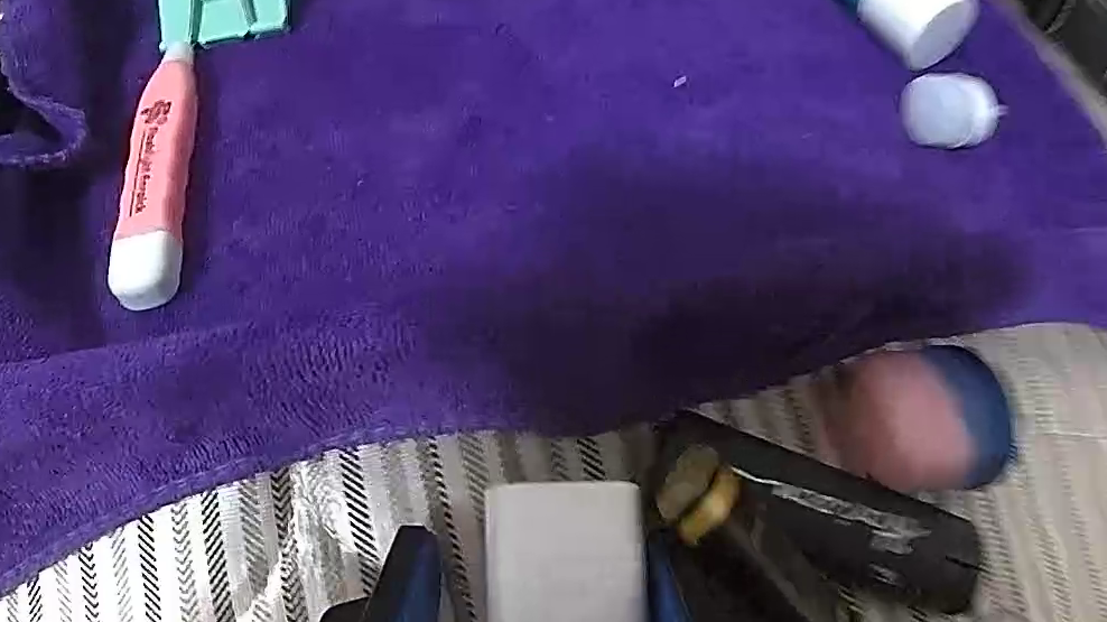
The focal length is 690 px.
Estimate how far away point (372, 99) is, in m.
0.17
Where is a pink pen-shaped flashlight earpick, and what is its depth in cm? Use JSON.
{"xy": [149, 222], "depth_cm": 13.6}
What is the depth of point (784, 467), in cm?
12.9
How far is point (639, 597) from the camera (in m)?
0.10
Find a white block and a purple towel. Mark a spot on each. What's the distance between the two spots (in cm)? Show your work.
White block: at (566, 546), depth ≈ 10.4 cm
Purple towel: at (560, 157), depth ≈ 16.5 cm
Difference in the image plane ≈ 8.0 cm
Depth difference = 16.5 - 10.4 = 6.1 cm
Distance = √(difference in the image plane² + depth difference²) = √(8.0² + 6.1²) = 10.1 cm
